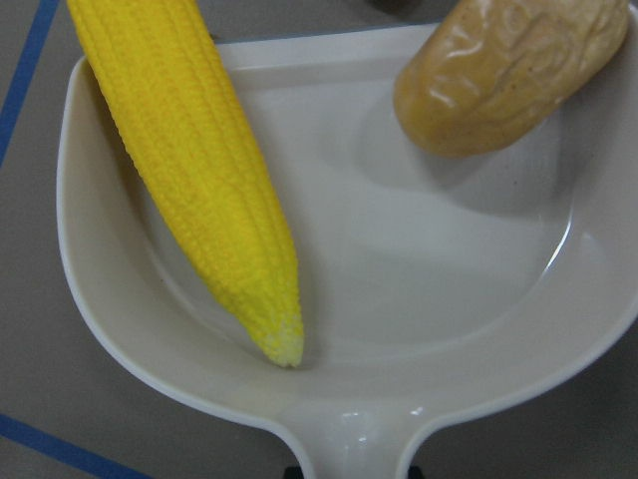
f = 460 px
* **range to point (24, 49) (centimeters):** 24
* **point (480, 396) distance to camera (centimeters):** 16
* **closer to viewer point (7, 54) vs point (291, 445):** point (291, 445)
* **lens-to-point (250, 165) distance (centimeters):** 19
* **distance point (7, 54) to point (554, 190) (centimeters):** 28
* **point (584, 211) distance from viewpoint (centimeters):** 20
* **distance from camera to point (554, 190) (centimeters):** 21
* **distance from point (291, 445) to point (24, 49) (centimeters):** 23
